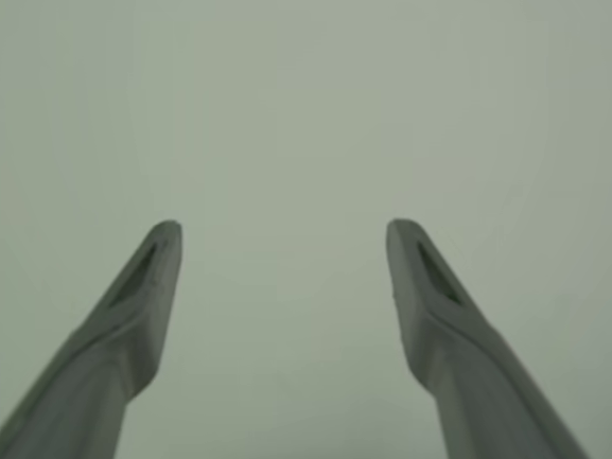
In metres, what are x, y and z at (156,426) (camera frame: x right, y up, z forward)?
(-0.181, -0.235, 0.630)

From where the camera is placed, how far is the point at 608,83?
1.540 ft

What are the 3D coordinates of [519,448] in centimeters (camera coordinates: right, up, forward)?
(2.5, -2.6, 6.5)

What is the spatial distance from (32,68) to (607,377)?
0.685 meters

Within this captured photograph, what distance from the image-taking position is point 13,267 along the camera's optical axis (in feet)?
2.025

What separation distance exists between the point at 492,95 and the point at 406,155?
0.096 meters

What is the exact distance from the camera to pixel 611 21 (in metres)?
0.455

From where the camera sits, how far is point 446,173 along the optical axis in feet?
1.685

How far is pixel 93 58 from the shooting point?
0.542 metres

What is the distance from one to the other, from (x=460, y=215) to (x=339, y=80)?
17.9cm

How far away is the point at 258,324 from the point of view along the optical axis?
58.2 centimetres

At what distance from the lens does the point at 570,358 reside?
53.0 cm

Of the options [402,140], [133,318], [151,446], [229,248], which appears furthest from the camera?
[151,446]

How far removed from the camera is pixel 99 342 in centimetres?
7.6

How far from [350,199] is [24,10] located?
16.56 inches

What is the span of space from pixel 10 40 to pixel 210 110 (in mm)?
254

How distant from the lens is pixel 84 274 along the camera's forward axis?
23.80 inches

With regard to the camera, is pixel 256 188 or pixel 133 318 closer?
pixel 133 318

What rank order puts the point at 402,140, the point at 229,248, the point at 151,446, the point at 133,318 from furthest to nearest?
the point at 151,446, the point at 229,248, the point at 402,140, the point at 133,318

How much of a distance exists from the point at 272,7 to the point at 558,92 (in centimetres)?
28.2

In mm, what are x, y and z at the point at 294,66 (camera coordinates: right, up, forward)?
(-13, 165, 511)

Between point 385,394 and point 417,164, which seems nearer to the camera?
point 417,164

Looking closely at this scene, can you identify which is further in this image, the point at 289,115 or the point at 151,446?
the point at 151,446
